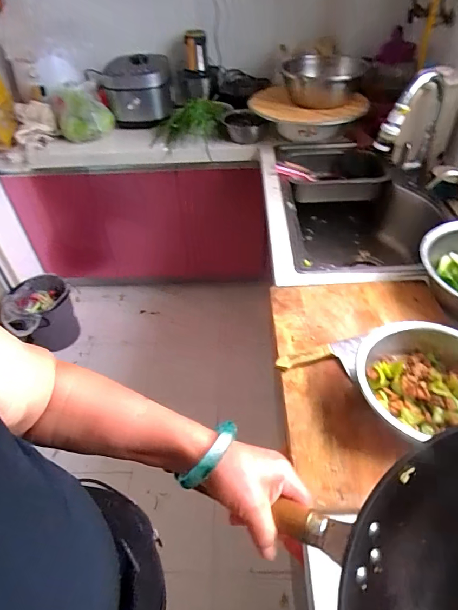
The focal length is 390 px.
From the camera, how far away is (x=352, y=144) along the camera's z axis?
1.433 meters

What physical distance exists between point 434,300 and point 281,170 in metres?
0.687

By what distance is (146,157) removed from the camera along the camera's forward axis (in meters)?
1.481

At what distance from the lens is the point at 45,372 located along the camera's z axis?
0.367 metres

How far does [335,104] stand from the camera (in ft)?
4.344

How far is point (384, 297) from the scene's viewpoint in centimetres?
83.3

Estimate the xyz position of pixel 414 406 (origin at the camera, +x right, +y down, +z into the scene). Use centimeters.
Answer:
(28.6, 15.7, 59.5)

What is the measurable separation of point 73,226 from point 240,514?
186.5 cm

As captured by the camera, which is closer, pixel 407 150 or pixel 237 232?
pixel 407 150

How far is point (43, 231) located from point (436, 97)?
1731mm

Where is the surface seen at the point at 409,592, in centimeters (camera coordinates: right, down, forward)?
(15.8, 25.3, 34.1)

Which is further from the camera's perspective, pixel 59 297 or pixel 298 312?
pixel 59 297

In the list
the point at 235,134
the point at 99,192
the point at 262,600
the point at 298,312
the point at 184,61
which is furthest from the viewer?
the point at 99,192

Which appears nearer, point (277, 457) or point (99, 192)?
point (277, 457)

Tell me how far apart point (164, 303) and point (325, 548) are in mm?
1774

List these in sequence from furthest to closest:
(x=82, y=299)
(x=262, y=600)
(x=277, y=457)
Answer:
(x=82, y=299) → (x=262, y=600) → (x=277, y=457)

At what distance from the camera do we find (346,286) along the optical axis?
2.856 ft

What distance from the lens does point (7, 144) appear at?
4.743 feet

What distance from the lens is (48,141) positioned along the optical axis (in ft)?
4.834

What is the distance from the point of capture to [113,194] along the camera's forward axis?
1817 mm

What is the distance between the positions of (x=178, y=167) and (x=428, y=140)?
0.918 metres

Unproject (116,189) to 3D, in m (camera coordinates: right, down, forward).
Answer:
(-0.519, -0.534, 1.791)

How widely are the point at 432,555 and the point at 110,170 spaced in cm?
148.5
